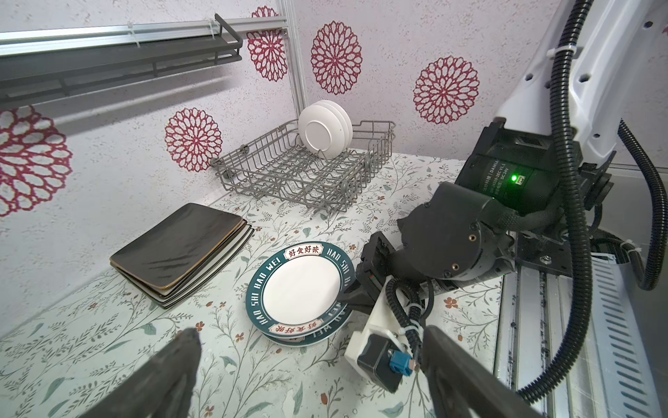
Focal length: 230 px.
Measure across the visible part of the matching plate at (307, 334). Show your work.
Physical size ≈ 17.6 cm
Edge pixels: (295, 346), (303, 242)
Apparent size = √((303 − 295)² + (346 − 242)²) = 104 px
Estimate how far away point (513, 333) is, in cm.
30.8
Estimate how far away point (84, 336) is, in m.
0.41
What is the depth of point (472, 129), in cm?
68.3
